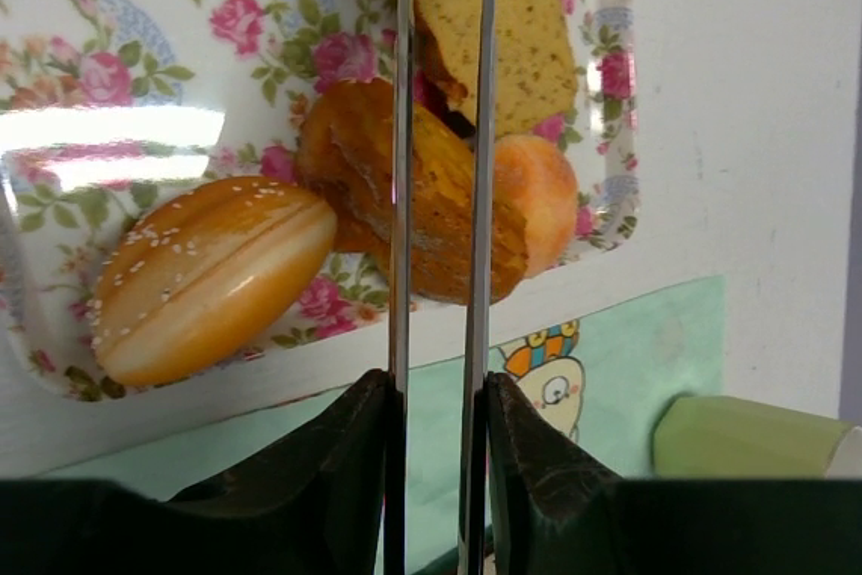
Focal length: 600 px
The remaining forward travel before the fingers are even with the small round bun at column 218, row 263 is 33 mm.
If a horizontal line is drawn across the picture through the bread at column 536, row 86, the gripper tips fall below it.
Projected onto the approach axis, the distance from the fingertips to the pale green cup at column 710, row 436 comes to 97 mm.
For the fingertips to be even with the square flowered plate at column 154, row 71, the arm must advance 99 mm.
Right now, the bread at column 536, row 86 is 168 mm from the gripper tips.
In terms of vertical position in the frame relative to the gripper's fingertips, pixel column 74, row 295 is further up.
